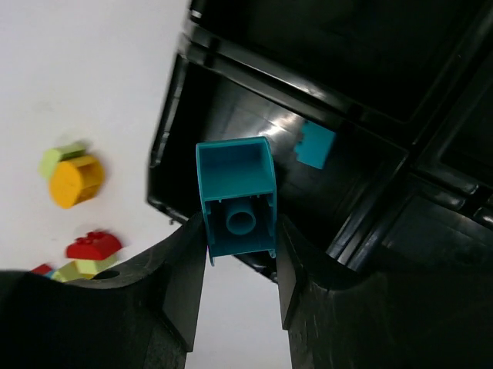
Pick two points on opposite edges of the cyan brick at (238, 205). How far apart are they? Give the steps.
True span ~ 5.4 cm
Endpoints: (233, 140), (243, 253)
Apparent span = sqrt((243 - 233)**2 + (253 - 140)**2) = 113 px
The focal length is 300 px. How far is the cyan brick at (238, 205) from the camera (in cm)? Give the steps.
Depth = focal length * true span / apparent span = 300 * 5.4 / 113 = 14.3 cm
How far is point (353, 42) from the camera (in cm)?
21.7
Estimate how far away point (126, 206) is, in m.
0.347
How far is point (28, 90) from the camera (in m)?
0.352
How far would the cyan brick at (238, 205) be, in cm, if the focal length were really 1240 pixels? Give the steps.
Depth = focal length * true span / apparent span = 1240 * 5.4 / 113 = 59.3 cm
